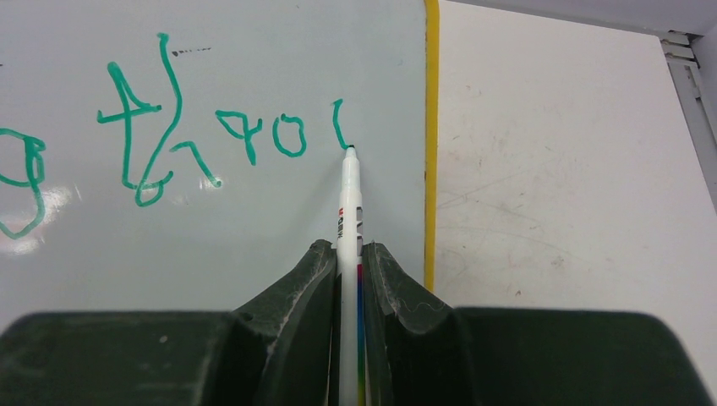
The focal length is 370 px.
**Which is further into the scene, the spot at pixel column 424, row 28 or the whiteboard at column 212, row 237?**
the whiteboard at column 212, row 237

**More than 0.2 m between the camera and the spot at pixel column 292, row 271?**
no

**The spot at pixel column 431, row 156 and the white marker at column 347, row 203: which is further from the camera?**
the spot at pixel column 431, row 156

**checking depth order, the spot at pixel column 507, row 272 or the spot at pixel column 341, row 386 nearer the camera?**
the spot at pixel column 341, row 386

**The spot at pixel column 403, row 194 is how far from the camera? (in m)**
approx. 0.191 m

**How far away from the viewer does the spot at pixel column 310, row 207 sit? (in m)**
approx. 0.185 m

